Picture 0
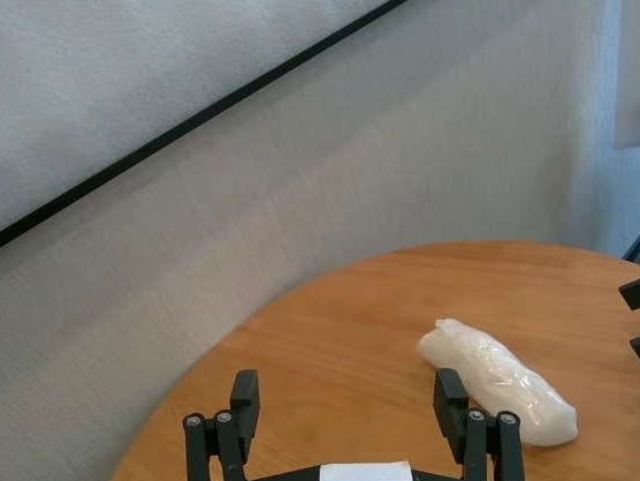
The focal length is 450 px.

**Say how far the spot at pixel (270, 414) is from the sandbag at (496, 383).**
0.219 m.

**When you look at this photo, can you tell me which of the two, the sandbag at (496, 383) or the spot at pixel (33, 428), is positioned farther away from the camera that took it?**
The spot at pixel (33, 428).

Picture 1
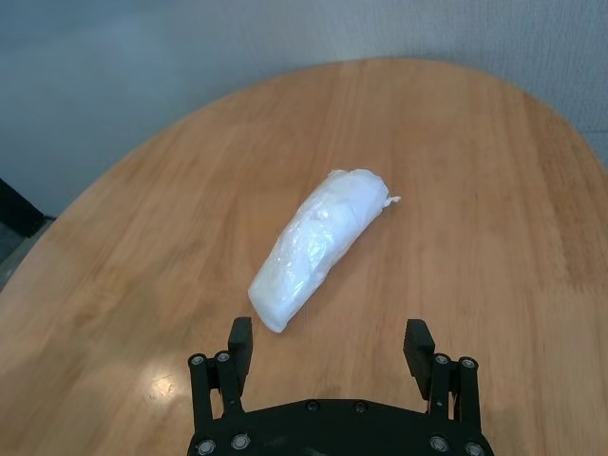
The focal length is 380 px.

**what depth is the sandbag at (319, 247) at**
0.258 m.

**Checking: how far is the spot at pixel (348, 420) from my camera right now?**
0.107 m.

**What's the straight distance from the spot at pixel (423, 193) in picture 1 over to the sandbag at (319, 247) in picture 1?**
0.105 m.

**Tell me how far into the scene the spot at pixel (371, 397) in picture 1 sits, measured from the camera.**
0.215 m.

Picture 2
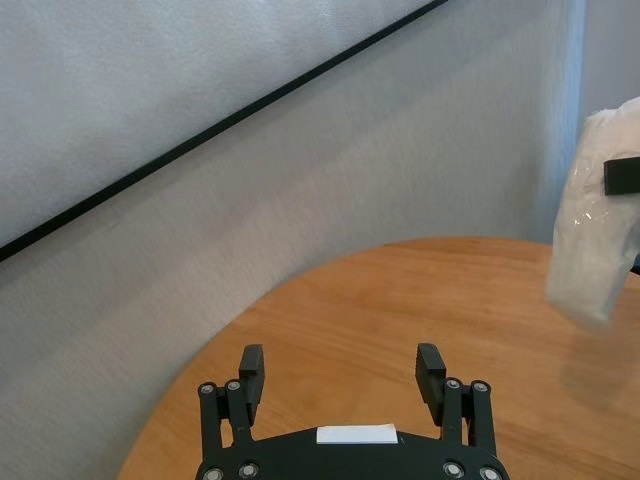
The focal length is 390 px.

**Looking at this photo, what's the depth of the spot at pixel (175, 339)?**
0.521 m.

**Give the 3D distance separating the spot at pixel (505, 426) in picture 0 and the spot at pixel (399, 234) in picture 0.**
0.594 m.

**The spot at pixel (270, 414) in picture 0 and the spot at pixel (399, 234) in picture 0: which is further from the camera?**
The spot at pixel (399, 234) in picture 0.

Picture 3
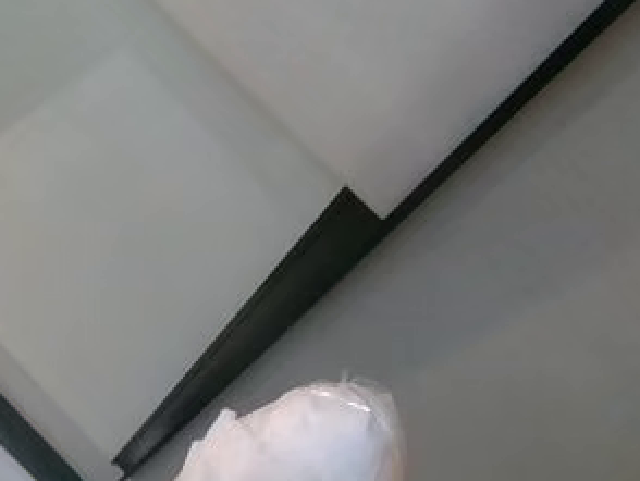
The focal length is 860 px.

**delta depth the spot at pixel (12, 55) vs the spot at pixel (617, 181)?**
0.401 m.

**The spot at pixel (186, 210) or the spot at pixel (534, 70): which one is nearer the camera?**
The spot at pixel (534, 70).

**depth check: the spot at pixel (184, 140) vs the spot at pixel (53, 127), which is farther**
The spot at pixel (53, 127).

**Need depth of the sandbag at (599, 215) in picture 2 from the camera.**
0.215 m.

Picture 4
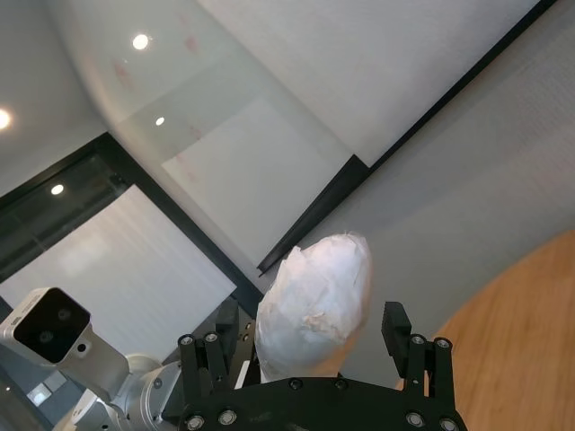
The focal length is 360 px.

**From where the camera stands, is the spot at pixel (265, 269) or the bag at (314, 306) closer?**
The bag at (314, 306).

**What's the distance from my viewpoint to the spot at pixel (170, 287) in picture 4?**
2.219 m.

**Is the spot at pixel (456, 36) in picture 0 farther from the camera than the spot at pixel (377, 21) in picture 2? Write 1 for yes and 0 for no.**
1

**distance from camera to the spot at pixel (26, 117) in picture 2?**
0.353 m.

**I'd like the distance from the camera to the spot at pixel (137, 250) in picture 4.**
2.247 m.

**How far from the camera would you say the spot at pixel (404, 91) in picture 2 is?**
0.655 m.

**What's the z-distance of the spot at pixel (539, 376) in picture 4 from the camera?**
0.334 m.

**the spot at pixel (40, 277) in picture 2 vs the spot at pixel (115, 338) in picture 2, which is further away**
The spot at pixel (115, 338) in picture 2.

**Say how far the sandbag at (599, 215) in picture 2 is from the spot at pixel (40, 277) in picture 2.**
0.490 m.

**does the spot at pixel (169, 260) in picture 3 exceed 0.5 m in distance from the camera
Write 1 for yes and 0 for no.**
1

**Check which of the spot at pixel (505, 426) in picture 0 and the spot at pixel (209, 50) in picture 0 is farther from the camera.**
The spot at pixel (209, 50) in picture 0.

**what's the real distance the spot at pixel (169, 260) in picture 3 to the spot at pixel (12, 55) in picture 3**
0.309 m.

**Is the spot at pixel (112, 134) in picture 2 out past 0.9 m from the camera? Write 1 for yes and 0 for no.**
0

